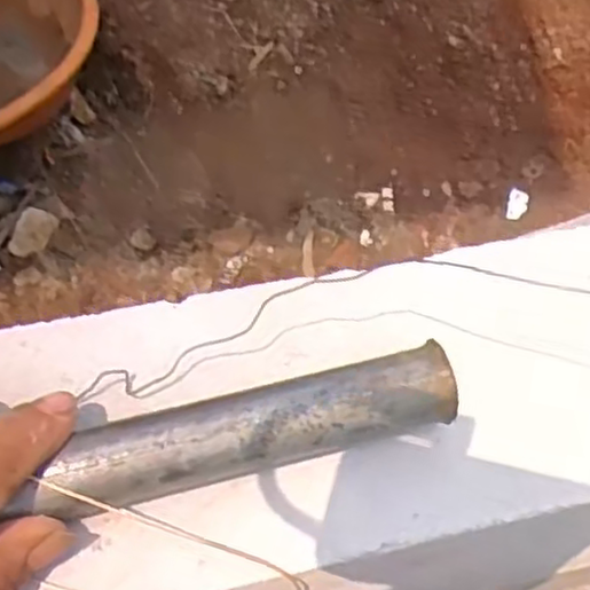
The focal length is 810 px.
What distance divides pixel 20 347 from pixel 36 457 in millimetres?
59

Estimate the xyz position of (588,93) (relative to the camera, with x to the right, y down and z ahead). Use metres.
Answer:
(0.459, -0.314, 1.305)

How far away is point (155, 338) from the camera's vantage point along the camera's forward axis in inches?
10.50

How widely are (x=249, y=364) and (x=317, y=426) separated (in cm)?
4.3

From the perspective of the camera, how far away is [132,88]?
131.4cm

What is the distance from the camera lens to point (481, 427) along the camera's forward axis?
10.42 inches

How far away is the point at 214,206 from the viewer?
1228 mm

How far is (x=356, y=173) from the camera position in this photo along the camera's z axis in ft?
4.21

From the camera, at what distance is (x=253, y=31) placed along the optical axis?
1.33 m

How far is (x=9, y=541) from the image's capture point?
8.27 inches

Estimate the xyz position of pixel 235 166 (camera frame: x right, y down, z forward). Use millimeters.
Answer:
(-92, -196, 1260)

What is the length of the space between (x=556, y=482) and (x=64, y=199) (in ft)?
3.59

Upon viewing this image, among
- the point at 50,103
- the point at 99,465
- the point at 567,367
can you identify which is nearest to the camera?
the point at 99,465

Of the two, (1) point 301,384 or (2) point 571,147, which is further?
(2) point 571,147

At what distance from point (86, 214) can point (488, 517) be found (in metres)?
1.07

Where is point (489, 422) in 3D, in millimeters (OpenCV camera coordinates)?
(64, 42, 266)

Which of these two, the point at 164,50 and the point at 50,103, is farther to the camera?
the point at 164,50

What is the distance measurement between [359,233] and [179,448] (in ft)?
3.39

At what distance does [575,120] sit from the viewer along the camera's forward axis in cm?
131.1

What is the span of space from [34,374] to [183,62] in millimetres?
1117

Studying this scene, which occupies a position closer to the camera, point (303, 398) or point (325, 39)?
point (303, 398)

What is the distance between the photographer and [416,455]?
0.842 ft

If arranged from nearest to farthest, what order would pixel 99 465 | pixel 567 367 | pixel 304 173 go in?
pixel 99 465 < pixel 567 367 < pixel 304 173
